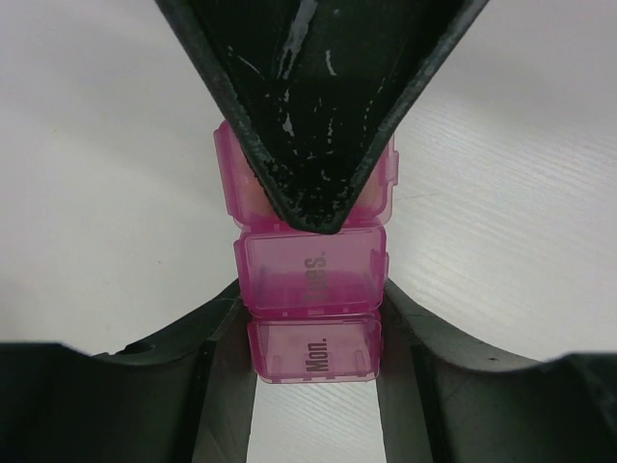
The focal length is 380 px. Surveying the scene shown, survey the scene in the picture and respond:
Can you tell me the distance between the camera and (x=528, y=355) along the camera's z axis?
21.0 cm

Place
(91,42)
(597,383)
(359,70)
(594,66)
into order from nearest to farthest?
(597,383) < (359,70) < (594,66) < (91,42)

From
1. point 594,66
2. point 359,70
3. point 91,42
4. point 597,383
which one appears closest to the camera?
point 597,383

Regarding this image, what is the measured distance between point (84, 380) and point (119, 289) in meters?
0.231

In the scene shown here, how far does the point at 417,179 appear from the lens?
21.1 cm

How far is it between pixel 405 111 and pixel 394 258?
0.507ft

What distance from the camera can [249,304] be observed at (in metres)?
0.105

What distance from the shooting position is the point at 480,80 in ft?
0.659

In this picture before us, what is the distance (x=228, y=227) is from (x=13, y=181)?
0.511ft

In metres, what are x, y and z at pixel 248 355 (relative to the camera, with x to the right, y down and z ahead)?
(-0.020, 0.037, 0.113)

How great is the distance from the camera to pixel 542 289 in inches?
8.09

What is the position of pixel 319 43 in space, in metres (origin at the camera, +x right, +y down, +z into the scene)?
(0.001, -0.030, 0.060)

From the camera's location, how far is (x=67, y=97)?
0.240m

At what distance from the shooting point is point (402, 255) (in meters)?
0.216

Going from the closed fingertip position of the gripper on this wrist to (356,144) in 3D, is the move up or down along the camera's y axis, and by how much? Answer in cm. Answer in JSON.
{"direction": "up", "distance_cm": 3.6}

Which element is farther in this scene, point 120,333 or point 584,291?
point 120,333

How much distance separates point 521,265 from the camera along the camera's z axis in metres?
0.206

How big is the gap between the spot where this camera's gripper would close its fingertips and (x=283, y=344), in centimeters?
4.2

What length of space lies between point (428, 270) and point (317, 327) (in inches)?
4.88

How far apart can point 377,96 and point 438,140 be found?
153 mm

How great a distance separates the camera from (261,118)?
65mm

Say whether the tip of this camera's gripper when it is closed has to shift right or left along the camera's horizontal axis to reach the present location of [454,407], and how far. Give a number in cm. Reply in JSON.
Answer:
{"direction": "right", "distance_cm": 2.0}

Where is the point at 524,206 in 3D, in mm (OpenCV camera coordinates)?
(115, -14, 203)

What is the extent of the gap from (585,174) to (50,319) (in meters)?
0.343

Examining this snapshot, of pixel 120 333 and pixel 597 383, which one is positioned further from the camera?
pixel 120 333

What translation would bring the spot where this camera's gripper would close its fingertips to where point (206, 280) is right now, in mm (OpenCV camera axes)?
(-68, 11, 87)
